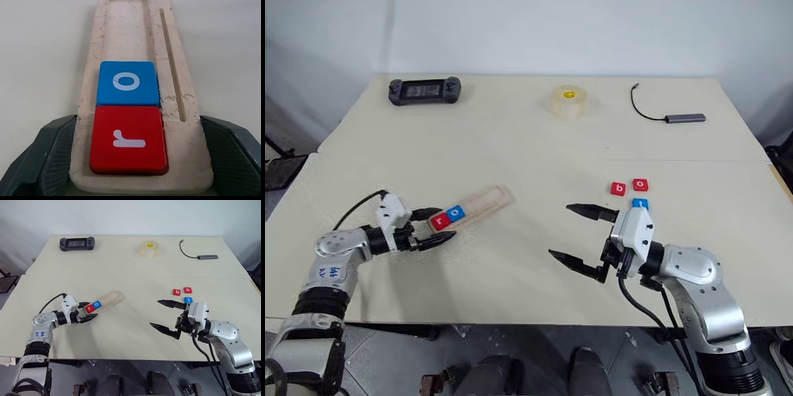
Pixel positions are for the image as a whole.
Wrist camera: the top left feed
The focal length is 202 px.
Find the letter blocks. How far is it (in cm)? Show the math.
Pixel: (128, 109)
Edge pixels: (94, 118), (162, 118)
Span in the image = 162 - 94 = 68 px
Physical span ≈ 3.1 cm
Depth = focal length × physical span / span in the image = 202 × 3.1 / 68 = 9.2 cm
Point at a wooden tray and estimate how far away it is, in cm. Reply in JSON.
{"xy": [185, 154], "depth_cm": 8.7}
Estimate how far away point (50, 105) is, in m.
0.118
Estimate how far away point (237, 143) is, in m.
0.068
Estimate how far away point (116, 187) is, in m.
0.078
